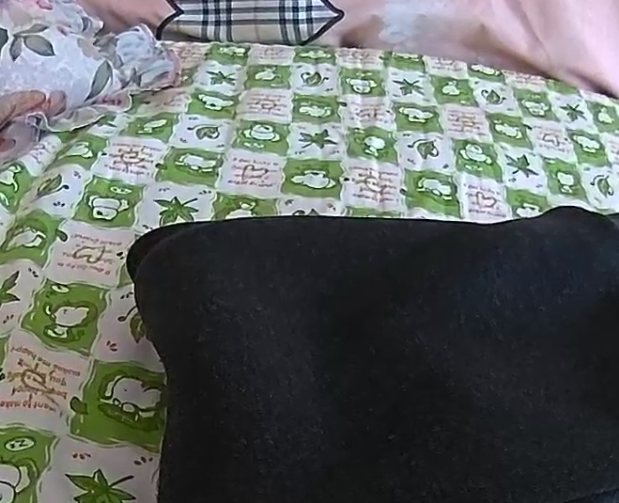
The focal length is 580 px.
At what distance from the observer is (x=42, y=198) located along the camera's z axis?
1.056 feet

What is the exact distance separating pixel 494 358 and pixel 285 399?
74 millimetres

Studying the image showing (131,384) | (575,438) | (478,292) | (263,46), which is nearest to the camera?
(575,438)

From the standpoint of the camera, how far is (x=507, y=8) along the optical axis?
510 mm

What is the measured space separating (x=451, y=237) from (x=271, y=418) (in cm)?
11.0

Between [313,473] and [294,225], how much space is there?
4.19 inches

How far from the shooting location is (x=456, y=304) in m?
0.20

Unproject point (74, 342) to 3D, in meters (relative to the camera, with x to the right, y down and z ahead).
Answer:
(-0.107, 0.040, 0.247)

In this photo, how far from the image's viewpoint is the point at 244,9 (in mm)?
525

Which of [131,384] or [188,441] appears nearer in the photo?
[188,441]

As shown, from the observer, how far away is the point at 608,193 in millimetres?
435

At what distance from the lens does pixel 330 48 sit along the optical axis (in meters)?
0.54

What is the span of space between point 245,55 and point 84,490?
42.5cm

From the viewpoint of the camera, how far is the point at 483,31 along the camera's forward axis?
1.702 ft

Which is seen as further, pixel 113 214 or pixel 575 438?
pixel 113 214

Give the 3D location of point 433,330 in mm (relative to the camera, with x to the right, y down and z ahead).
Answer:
(42, 25, 191)

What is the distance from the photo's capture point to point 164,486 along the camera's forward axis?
0.469ft

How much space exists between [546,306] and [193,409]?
0.444ft

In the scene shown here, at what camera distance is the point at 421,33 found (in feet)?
1.72

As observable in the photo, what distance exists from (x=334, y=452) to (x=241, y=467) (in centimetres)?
2.6

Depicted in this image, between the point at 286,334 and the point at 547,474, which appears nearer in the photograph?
the point at 547,474

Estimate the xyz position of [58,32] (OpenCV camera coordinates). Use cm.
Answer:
(-19.3, -19.2, 42.6)

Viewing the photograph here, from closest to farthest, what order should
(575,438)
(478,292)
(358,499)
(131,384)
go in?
(358,499)
(575,438)
(478,292)
(131,384)
